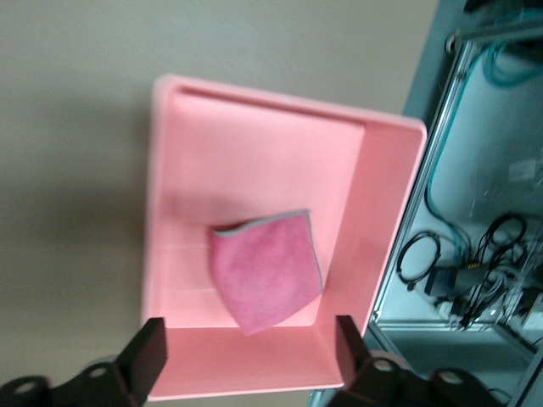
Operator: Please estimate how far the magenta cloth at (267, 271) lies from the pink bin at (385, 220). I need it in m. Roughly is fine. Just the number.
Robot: 0.15
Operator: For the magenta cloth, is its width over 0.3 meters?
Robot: no
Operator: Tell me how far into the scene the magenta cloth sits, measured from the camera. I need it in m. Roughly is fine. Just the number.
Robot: 0.40
